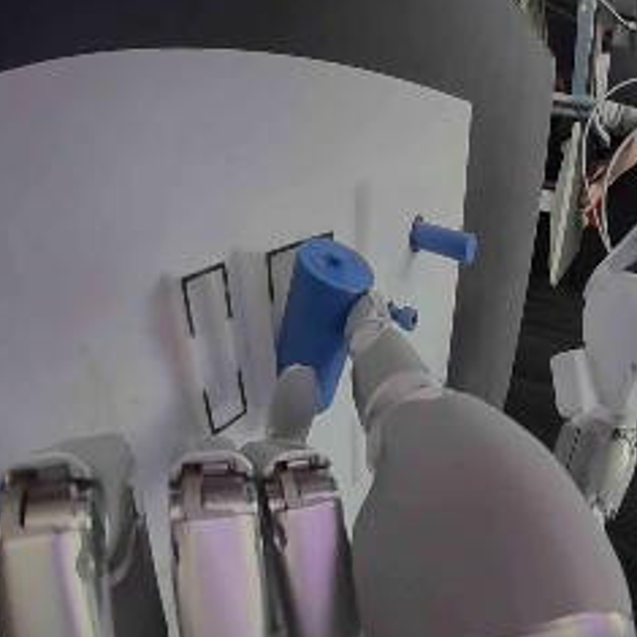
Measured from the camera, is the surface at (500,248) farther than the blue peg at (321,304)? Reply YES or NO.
YES
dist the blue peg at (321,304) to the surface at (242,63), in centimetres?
8.8
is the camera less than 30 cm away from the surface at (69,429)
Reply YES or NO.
YES
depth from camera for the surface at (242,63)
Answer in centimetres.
14.2
